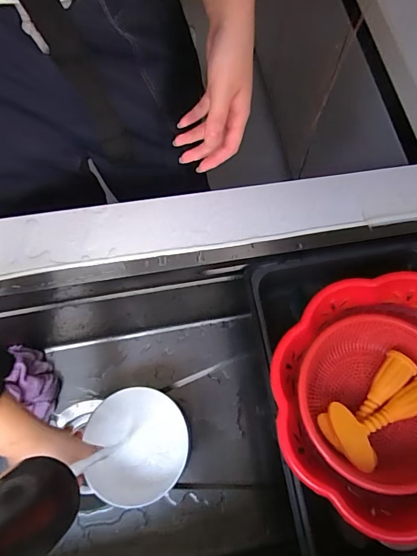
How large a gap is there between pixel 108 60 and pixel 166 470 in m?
0.506

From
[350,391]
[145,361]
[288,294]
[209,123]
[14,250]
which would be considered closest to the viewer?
[209,123]

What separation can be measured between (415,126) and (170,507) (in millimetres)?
670

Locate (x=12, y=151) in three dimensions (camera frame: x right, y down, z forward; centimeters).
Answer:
(-22.7, -15.0, 49.2)

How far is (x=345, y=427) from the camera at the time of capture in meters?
0.405

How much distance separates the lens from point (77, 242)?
0.502 metres

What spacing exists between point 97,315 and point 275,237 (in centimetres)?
28.4

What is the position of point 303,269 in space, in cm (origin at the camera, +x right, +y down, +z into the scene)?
(13.3, -1.3, 54.6)

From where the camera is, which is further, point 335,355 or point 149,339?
point 149,339

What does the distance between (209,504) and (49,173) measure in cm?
51.1

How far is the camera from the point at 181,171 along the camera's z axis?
0.574 meters

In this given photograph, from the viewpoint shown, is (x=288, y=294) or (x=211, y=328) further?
(x=211, y=328)

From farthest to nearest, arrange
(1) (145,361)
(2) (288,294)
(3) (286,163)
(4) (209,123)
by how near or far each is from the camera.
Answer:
(3) (286,163) → (1) (145,361) → (2) (288,294) → (4) (209,123)

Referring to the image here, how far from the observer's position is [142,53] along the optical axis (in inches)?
17.66

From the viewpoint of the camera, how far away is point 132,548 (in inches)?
22.23

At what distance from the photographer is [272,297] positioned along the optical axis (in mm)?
555

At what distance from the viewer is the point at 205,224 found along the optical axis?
50.5cm

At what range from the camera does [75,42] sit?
1.245 feet

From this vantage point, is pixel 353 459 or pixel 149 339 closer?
pixel 353 459

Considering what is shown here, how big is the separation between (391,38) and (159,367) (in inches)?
25.32

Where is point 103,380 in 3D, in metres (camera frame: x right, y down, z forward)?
(-0.160, 0.158, 0.645)

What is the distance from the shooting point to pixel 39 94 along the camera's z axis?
0.428 m

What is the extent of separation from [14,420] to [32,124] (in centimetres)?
31.1
